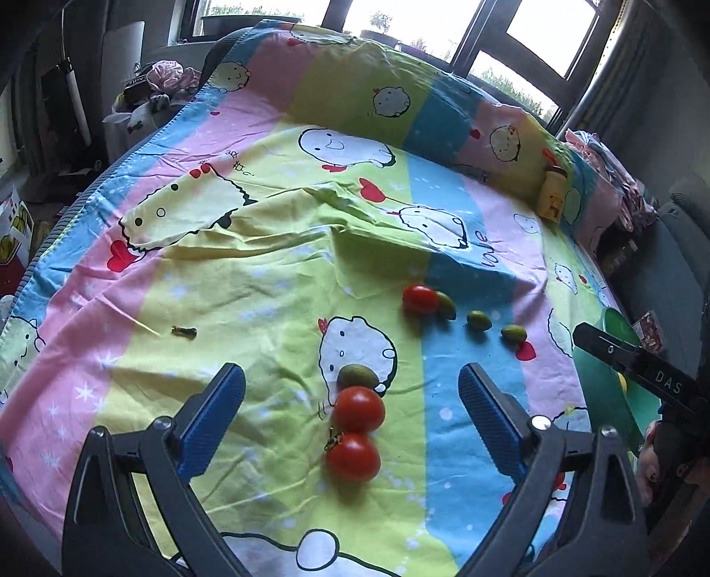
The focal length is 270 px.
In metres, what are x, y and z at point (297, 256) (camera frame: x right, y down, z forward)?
(-0.047, -0.027, 0.213)

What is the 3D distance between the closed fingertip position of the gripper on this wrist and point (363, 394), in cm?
4.0

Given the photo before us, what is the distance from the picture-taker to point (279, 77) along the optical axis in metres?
0.396

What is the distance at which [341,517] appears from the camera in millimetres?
119

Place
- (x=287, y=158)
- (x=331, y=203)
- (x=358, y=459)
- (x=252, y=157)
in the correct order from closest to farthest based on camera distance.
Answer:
(x=358, y=459), (x=331, y=203), (x=252, y=157), (x=287, y=158)

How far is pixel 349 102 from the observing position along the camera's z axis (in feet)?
1.461

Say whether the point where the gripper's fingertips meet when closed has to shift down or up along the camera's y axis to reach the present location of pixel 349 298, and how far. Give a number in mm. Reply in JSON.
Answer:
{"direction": "up", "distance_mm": 29}

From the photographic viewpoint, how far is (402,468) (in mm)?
154

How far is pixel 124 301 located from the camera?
0.151 metres

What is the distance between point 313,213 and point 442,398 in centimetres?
20.8

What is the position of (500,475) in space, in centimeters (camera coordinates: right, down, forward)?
(11.7, 15.1, 16.0)

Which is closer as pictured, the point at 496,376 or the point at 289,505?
the point at 289,505

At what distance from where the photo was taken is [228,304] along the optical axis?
18.4 centimetres

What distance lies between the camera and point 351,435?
14.2 centimetres

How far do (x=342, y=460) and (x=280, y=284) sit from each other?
0.415 ft

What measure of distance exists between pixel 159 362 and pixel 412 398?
0.186 m

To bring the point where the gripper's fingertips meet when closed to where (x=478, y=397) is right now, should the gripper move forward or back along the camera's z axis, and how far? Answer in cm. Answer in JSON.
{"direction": "back", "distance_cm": 4.0}

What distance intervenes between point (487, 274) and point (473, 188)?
0.897ft

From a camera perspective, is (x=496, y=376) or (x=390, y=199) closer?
(x=496, y=376)

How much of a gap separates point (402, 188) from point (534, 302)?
0.793ft

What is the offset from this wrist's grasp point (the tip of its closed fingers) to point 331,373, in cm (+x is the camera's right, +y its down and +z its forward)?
(-1.6, 2.0, 4.3)

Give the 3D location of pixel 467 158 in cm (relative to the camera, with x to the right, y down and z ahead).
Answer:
(24.3, -29.0, 51.2)

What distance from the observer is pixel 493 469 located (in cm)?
16.4

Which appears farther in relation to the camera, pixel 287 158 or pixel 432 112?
pixel 432 112

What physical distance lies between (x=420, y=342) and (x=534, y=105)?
5.310ft

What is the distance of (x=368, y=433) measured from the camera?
16.5cm

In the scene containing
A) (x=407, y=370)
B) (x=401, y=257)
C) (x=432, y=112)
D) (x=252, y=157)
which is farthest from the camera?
(x=432, y=112)
